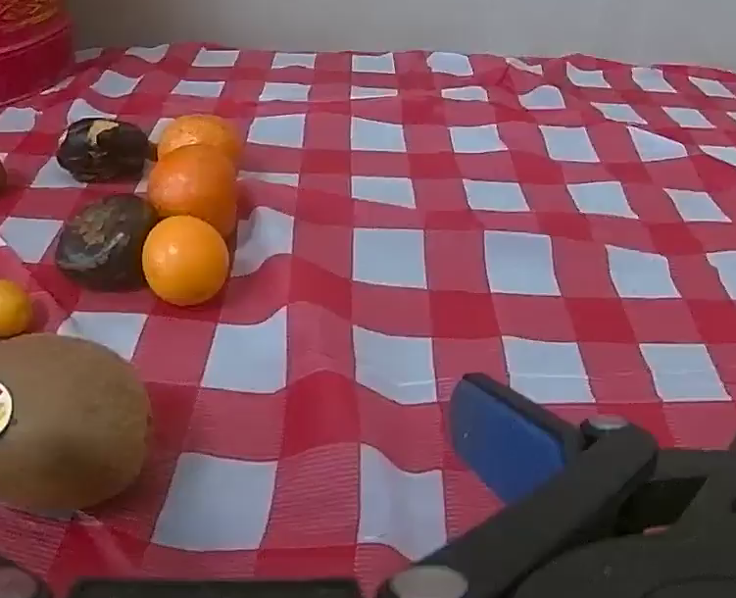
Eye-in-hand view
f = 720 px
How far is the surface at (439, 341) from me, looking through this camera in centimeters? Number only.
26.2
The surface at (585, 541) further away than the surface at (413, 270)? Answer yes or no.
No
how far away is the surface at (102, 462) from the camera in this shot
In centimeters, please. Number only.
17.2
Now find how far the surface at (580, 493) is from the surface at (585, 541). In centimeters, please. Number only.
0.5
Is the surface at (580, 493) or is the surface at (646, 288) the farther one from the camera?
surface at (646, 288)
